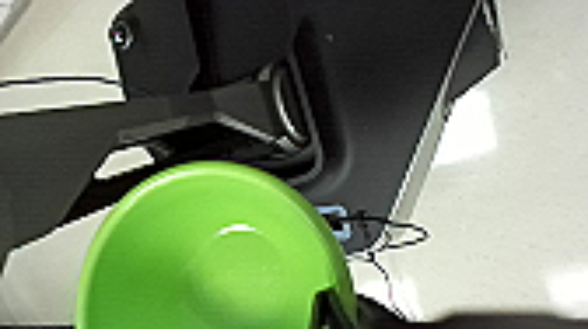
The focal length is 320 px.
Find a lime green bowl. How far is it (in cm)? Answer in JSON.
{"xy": [215, 253], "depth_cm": 19.0}
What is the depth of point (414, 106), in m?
0.39
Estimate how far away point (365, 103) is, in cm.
41.9
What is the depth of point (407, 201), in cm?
46.9
